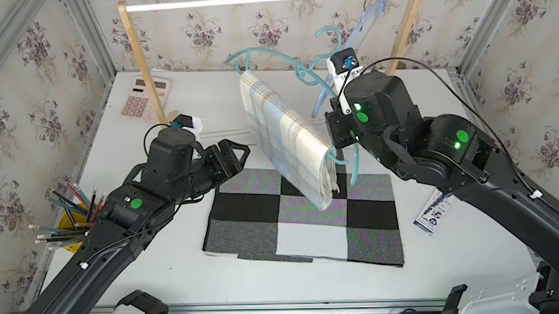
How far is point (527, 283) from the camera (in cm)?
52.0
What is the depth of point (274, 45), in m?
1.21
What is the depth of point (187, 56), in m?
1.23
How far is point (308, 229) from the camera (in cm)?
88.5
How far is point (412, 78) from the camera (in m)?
1.26
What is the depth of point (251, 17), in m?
1.14
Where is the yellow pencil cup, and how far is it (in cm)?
(70, 215), 80.2 cm
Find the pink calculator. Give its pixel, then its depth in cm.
(138, 104), 111.7 cm
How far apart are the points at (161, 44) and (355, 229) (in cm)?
80.6
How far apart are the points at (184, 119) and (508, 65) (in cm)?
92.4
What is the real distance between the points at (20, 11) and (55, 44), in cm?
17.2
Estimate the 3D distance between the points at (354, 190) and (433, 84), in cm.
48.5
